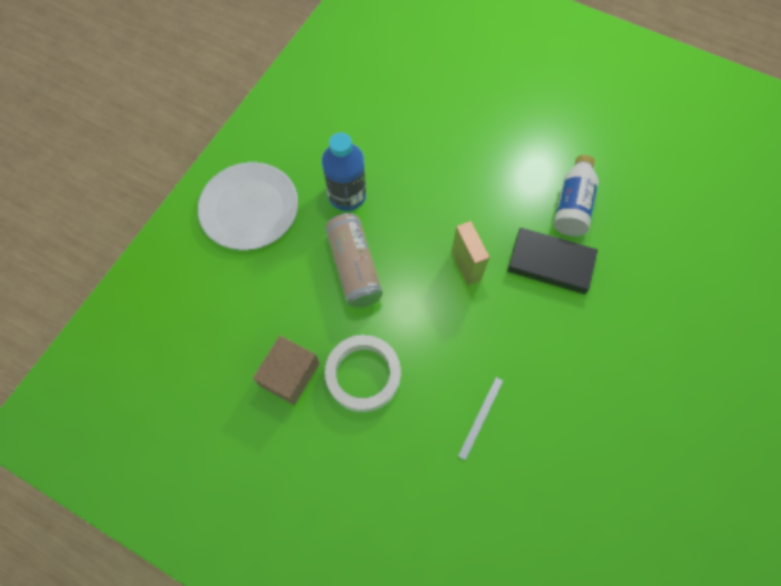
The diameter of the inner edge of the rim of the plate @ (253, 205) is 150 mm.
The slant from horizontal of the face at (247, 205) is 0°.
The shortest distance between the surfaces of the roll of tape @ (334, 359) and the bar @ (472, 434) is 114 mm.
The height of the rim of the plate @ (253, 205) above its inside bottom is 10 mm.
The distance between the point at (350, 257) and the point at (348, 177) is 114 mm.
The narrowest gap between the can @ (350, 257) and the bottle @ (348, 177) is 29 mm.
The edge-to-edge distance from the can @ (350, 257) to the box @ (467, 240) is 122 mm.
